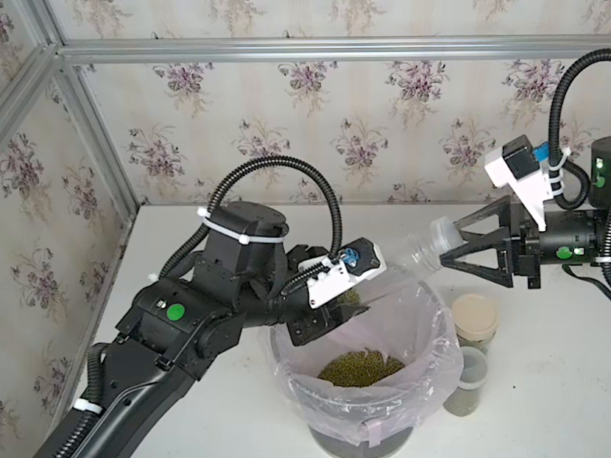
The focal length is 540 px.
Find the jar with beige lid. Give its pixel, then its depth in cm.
(476, 324), 85.6 cm
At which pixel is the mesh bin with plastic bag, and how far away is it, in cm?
(362, 386), 66.1 cm
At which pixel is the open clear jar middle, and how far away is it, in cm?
(463, 402), 90.3 cm
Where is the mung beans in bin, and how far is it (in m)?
(357, 369), 0.933 m
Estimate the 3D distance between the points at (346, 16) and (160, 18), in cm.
32.6
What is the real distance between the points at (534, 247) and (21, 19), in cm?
89.7
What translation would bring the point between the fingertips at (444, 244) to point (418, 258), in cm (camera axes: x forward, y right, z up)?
-1.5, -3.1, -1.6
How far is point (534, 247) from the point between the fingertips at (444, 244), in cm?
11.1
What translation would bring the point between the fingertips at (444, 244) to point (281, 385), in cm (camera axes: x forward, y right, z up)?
6.2, -19.5, -17.5
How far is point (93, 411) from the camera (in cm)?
41.5
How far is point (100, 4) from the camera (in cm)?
91.9
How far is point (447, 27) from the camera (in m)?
0.97
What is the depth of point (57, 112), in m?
0.99
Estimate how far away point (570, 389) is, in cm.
95.0
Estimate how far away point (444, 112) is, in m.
1.11
